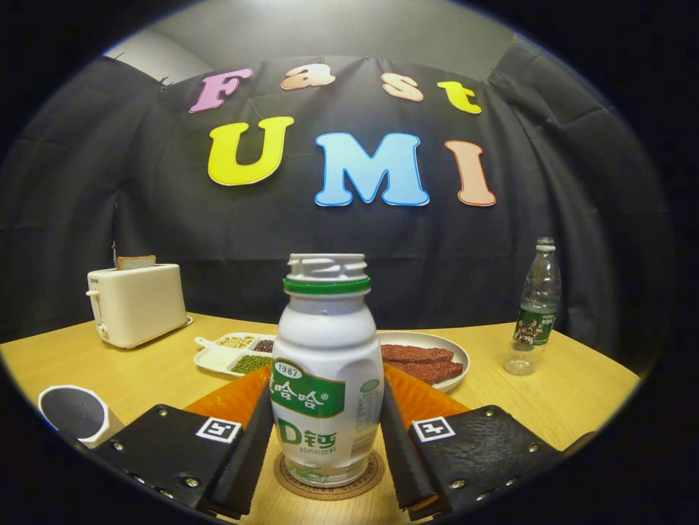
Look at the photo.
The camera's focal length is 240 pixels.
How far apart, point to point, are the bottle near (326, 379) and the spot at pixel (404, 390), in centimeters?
4.7
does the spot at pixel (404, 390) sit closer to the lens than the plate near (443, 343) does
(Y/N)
Y
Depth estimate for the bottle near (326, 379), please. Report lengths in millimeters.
85
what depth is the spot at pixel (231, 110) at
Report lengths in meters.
0.586
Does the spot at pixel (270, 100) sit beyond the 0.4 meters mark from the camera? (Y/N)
Y
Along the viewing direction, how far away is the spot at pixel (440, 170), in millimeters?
611
